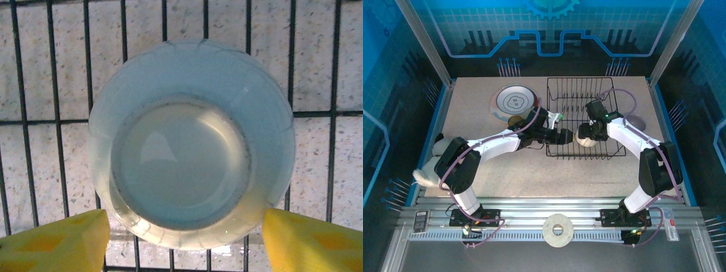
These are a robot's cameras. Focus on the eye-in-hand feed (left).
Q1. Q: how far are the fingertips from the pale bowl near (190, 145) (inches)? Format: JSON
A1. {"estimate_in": 1.4}

